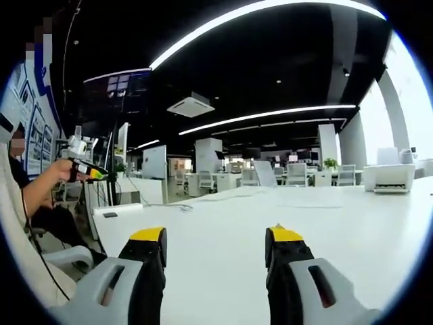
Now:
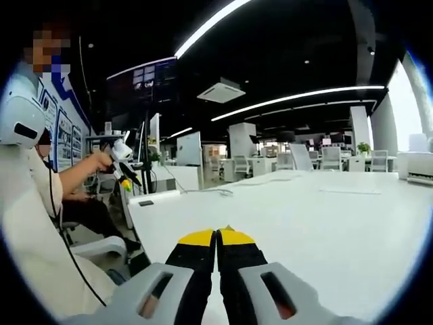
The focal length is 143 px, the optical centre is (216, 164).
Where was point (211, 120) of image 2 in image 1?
[178, 133]
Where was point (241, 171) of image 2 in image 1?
[206, 186]
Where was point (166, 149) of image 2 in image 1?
[132, 160]
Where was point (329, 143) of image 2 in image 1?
[295, 159]
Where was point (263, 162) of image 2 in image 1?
[228, 178]
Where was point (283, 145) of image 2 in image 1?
[248, 162]
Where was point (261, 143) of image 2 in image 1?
[227, 158]
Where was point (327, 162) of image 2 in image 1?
[292, 177]
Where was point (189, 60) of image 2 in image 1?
[164, 71]
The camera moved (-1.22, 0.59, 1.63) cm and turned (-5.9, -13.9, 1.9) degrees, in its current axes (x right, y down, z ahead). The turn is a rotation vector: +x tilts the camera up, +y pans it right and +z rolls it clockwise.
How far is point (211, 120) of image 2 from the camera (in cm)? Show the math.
Match in image 1: (178, 133)
Lens distortion: small
Without the rotation = (178, 133) rotated by (5.9, 13.9, -1.9) degrees = (212, 119)
Disparity in x = 212 - 211 = 1 px, too small to triangulate
Depth: about 470.9 cm
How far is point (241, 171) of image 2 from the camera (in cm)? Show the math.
Match in image 1: (206, 186)
Lens distortion: small
Without the rotation = (206, 186) rotated by (5.9, 13.9, -1.9) degrees = (241, 171)
Disparity in x = 241 - 241 = 0 px, too small to triangulate
Depth: about 405.8 cm
